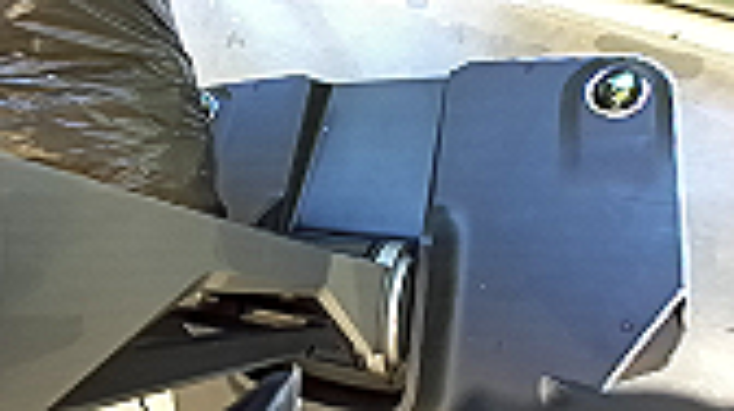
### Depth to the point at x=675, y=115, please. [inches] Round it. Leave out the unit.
15

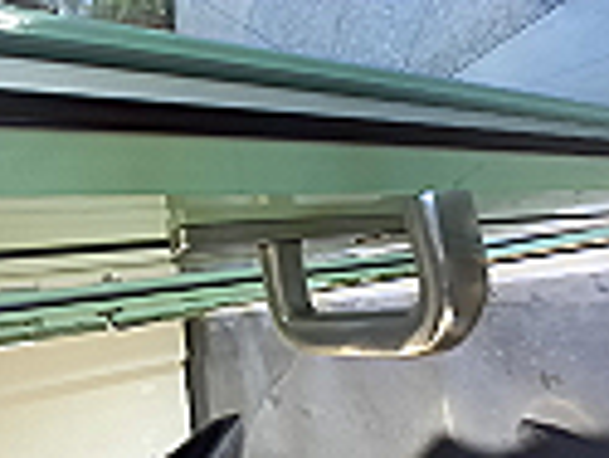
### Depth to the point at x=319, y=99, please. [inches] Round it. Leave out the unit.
7

